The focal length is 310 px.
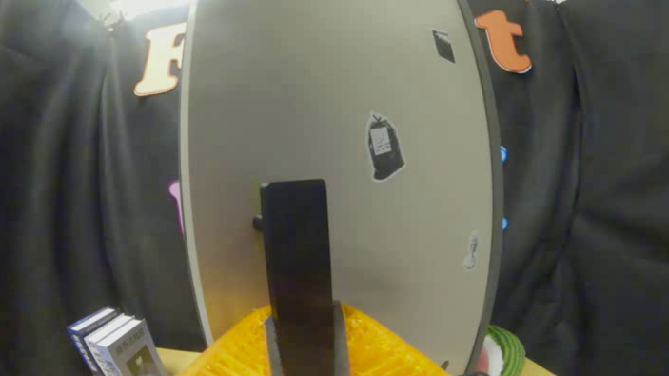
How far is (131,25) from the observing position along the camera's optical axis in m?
0.837

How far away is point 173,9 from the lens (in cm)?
84.8

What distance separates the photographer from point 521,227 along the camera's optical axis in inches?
32.09

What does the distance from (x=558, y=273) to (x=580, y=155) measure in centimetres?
46.3

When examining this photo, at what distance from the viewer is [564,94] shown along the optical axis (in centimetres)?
78.2

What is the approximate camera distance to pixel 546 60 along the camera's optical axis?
0.781m

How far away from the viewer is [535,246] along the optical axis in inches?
32.24

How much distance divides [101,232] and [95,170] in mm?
222

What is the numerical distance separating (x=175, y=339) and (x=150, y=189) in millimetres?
558

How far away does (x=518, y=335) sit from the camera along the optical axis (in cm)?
87.1

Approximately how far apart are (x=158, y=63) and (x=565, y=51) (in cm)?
139.8

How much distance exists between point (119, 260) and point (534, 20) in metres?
1.661

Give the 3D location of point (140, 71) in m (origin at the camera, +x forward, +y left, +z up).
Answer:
(0.818, 0.637, 0.438)

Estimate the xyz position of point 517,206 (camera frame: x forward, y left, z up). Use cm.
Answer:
(81.3, -54.2, -6.4)

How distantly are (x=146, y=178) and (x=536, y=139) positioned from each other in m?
1.184

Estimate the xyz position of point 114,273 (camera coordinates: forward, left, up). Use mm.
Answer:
(761, 677, -314)

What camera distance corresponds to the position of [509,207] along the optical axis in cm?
81.5

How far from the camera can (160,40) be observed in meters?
0.813
